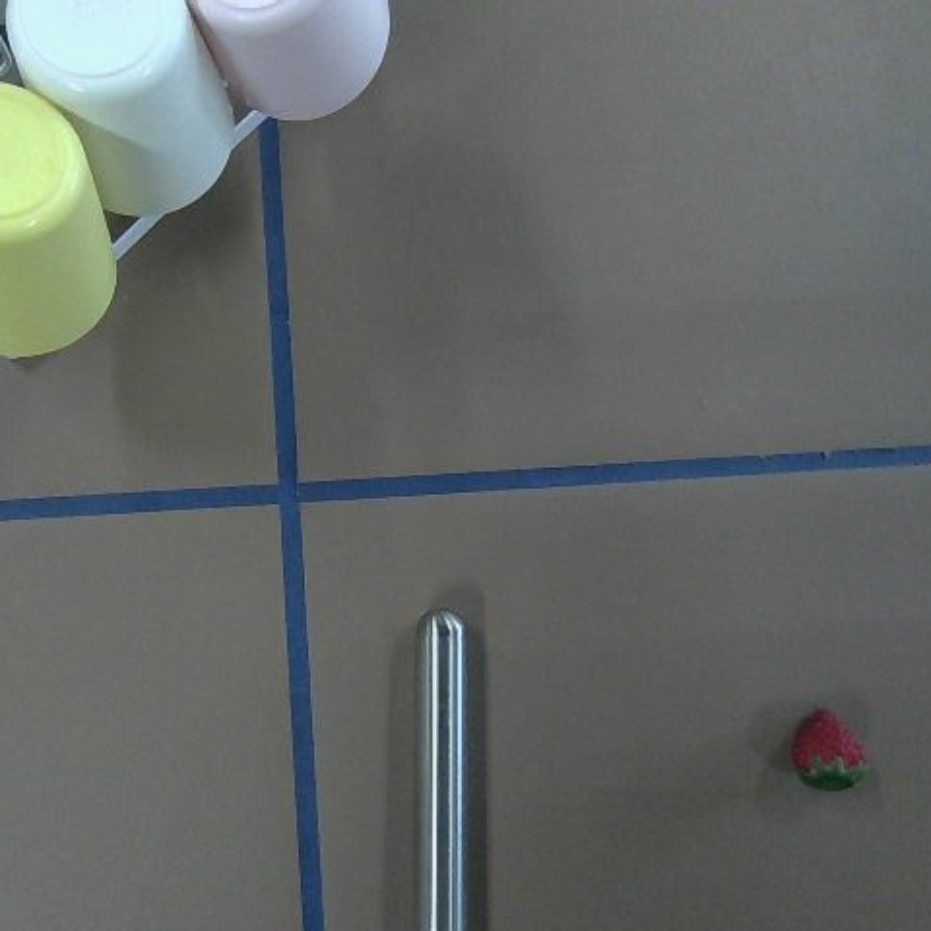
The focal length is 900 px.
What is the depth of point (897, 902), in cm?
42.9
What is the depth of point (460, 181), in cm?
45.0
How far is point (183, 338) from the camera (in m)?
0.437
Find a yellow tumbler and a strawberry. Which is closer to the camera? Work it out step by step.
Yellow tumbler: pixel (2, 214), depth ≈ 28.2 cm
Strawberry: pixel (829, 757), depth ≈ 40.8 cm
Compare the depths: 28.2 < 40.8
Closer to the camera: yellow tumbler
